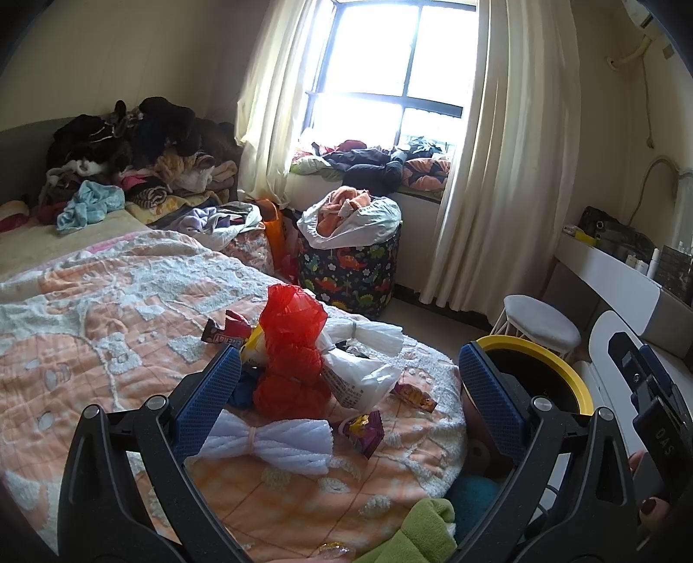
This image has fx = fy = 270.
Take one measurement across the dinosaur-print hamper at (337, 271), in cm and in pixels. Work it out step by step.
True size ≈ 50.0 cm
Opposite edges: (298, 271), (395, 271)
Size in the image = 395 - 298 = 97 px
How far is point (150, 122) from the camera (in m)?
1.055
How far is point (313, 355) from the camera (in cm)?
25.0
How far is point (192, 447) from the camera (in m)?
0.061
